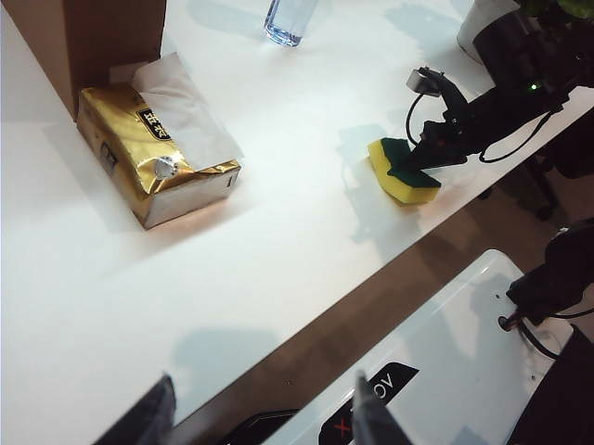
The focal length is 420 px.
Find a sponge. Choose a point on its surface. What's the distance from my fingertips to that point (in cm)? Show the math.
Where the fingertips would meet: at (263, 392), depth ≈ 9.5 cm
Sponge: at (409, 185), depth ≈ 55.1 cm
Ahead = object depth − fingertip depth = 55.1 − 9.5 = 45.6 cm
Right of the fingertips ≈ 14.6 cm
Down from the fingertips ≈ -8.7 cm
Total distance = √(ahead² + right² + down²) = √(45.6² + 14.6² + (-8.7)²) = 48.7 cm
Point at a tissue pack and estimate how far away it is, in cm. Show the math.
Position in the image: (149, 171)
Edge pixels: (117, 84), (199, 208)
Size in pixels = √((199 − 117)² + (208 − 84)²) = 149 px
Physical size ≈ 14.3 cm
Depth = focal length × physical size ÷ size in pixels = 420 × 14.3 ÷ 149 = 40.3 cm
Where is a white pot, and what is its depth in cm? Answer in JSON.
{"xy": [473, 20], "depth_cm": 86.0}
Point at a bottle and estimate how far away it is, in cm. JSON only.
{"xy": [288, 19], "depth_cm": 62.5}
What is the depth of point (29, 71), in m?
0.45
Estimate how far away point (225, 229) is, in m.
0.45
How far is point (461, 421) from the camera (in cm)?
44.0
